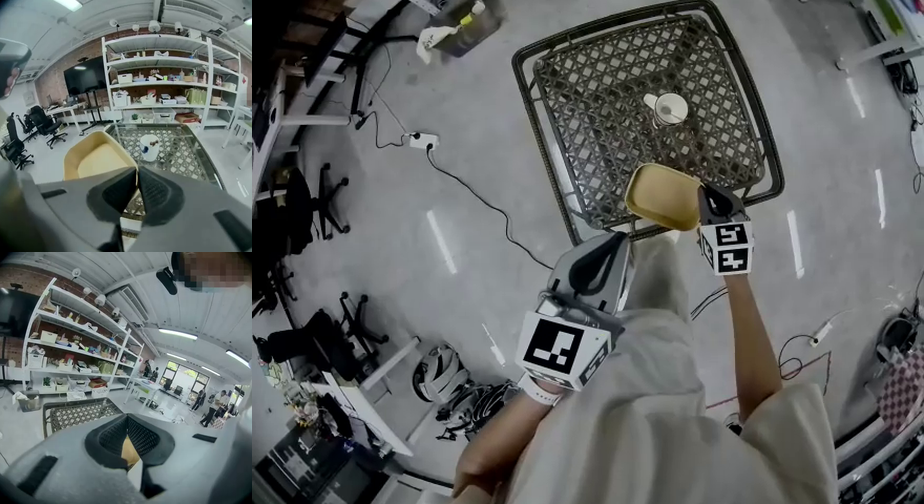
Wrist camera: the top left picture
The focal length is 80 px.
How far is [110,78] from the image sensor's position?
1.466 m

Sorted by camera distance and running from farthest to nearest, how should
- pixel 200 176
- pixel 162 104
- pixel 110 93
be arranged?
pixel 110 93 > pixel 162 104 > pixel 200 176

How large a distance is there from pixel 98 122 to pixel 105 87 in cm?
127.6

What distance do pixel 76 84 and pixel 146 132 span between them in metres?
2.073

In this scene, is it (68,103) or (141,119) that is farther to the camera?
(68,103)

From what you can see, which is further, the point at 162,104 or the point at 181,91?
the point at 181,91

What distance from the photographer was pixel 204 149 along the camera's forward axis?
27.3 centimetres

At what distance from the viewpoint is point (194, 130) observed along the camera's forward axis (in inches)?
46.21

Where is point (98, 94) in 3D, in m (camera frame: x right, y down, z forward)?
(-0.833, -0.923, 2.255)

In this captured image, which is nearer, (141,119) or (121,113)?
(141,119)

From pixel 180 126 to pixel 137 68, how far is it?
1782 mm

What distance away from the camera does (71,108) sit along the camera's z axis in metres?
1.856

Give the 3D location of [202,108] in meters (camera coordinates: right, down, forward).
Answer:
(2.078, -0.488, 1.569)

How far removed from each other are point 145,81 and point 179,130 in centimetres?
111.7

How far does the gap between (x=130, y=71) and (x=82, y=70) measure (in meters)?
1.106

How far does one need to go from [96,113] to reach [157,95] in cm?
190.3

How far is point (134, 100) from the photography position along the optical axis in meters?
1.774

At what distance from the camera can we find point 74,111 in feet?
8.682

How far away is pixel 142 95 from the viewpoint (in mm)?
1915

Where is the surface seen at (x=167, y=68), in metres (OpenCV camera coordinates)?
(0.942, -1.363, 1.473)

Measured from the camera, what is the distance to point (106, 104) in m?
2.341

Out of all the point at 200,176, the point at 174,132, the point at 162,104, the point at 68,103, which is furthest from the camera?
the point at 68,103

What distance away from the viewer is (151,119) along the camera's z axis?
59.98 inches
